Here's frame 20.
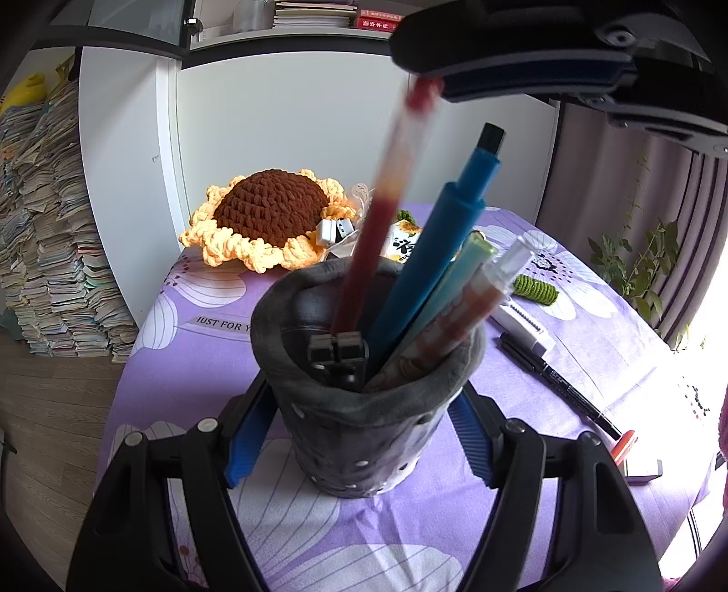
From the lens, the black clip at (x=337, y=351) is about 3.0 in away.
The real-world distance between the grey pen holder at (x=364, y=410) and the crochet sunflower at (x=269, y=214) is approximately 9.2 in.
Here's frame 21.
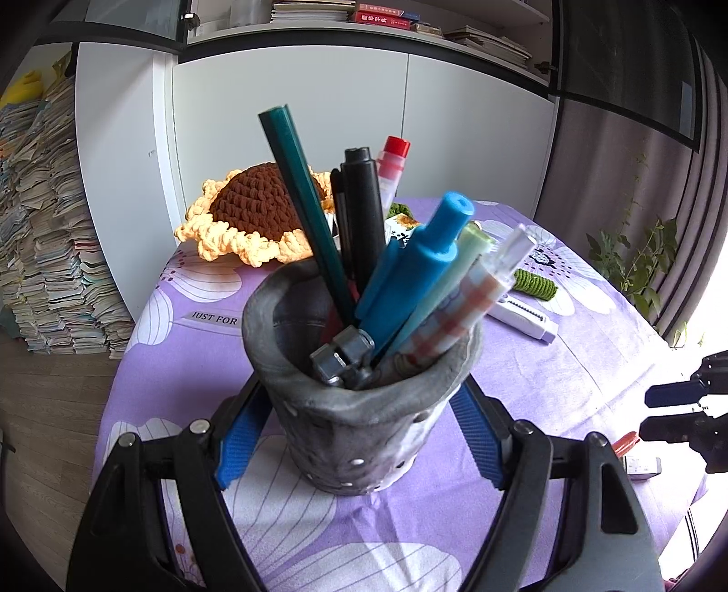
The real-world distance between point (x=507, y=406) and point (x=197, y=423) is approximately 6.9 in.
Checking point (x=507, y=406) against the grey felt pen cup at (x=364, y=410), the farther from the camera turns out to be point (x=507, y=406).
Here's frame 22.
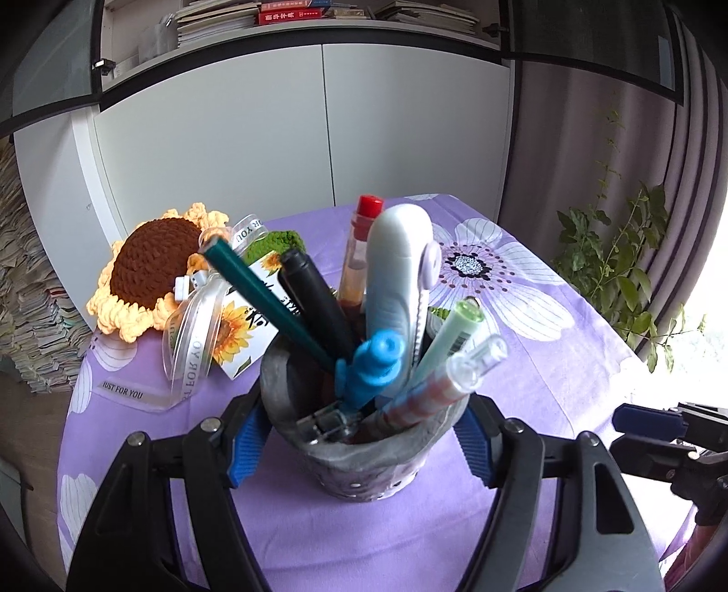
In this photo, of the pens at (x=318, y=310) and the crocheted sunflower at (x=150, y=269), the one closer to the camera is the pens.
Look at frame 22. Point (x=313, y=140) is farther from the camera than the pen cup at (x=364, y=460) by 17.8 in.
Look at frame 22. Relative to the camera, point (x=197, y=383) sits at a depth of 6.8 in.
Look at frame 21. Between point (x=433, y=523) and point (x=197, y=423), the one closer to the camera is point (x=197, y=423).
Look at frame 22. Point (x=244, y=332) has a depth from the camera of 7.8 in.
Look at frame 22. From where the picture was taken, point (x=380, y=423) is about 2.8 in away.
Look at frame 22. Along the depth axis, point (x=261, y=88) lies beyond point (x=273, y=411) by 13.0 in.
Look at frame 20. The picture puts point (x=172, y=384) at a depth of 6.1 in.
